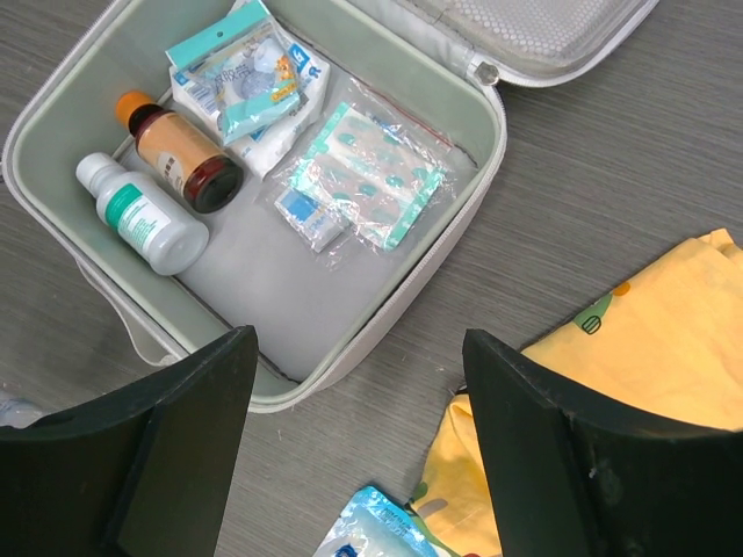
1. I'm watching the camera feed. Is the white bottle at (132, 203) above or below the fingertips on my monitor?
above
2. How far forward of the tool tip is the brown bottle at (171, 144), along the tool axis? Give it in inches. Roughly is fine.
7 inches
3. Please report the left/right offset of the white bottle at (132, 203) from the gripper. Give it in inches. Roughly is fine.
6 inches to the left
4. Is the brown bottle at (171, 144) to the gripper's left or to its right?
left
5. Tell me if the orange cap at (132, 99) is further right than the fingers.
no
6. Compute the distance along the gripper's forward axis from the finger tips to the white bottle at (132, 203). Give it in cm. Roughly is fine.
15 centimetres
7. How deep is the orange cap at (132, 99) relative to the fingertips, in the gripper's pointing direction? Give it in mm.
227 millimetres
